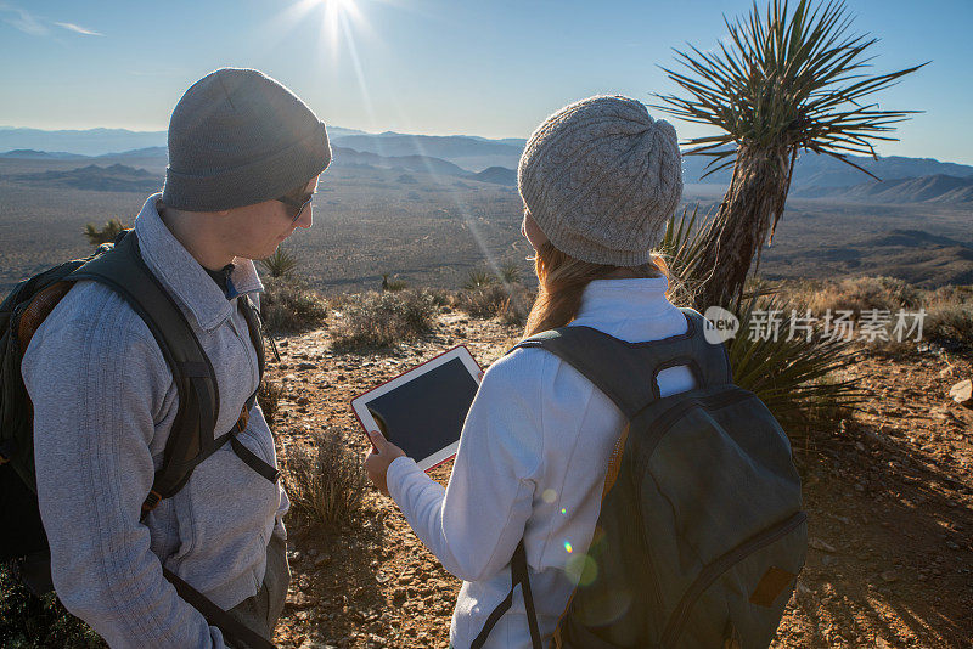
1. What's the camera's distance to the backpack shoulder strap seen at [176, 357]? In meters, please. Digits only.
0.708
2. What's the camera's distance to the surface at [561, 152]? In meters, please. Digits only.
0.708
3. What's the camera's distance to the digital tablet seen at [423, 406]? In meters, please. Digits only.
0.984
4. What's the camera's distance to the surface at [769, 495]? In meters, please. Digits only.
0.662
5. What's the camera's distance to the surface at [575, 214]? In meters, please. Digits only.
0.709
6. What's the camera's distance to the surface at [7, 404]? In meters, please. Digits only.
0.678
